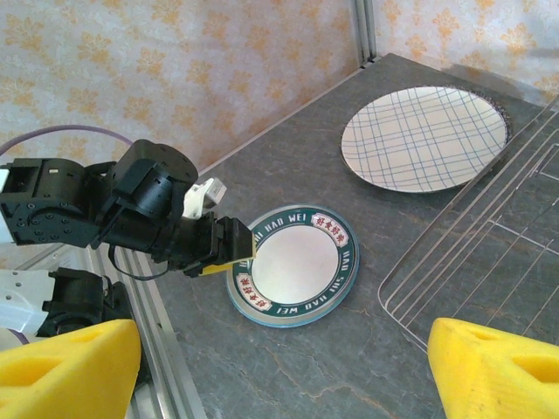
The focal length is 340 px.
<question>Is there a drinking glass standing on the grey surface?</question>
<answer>No, there is not.</answer>
<question>What's the camera depth reading for the dark-rimmed plate at column 294, row 264? Tell me briefly.</question>
<answer>0.508 meters from the camera.</answer>
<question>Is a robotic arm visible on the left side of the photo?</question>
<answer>Yes, a black and white robotic arm is visible on the left side.</answer>
<question>What depth does the camera see the point at column 334, row 194 at? Tell me briefly.</question>
<answer>Approximately 0.588 meters.</answer>
<question>When you look at this photo, can you tell me which of the two, the point at column 94, row 208 or the point at column 413, row 307, is positioned farther away from the camera that took it? Tell me briefly.</question>
<answer>That's the point at column 413, row 307.</answer>
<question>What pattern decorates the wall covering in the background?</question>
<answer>The wall covering has a pattern of orange-yellow flowers on a pale background.</answer>
<question>Which has the larger distance to the camera, the point at column 425, row 139 or the dish rack at column 489, row 236? Tell me briefly.</question>
<answer>Looks like the point at column 425, row 139.</answer>
